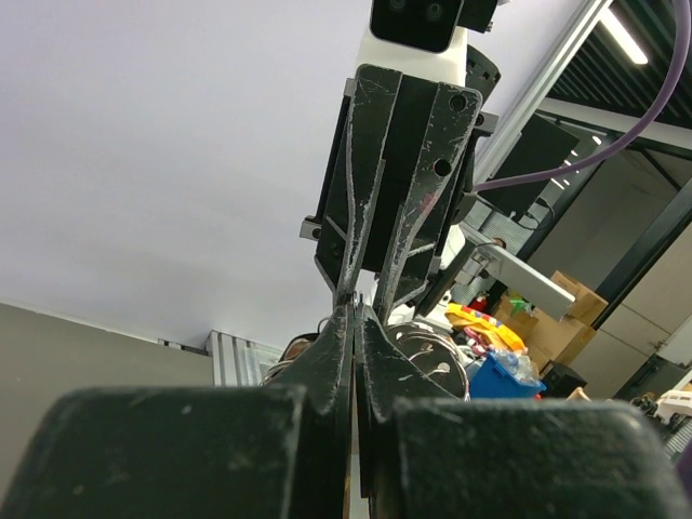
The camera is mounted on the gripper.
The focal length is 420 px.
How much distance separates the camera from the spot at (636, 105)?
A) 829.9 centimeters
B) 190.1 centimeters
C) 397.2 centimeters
C
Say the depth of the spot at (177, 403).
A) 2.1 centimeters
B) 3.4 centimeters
B
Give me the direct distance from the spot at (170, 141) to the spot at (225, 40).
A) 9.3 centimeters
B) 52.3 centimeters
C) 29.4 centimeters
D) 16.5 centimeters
D
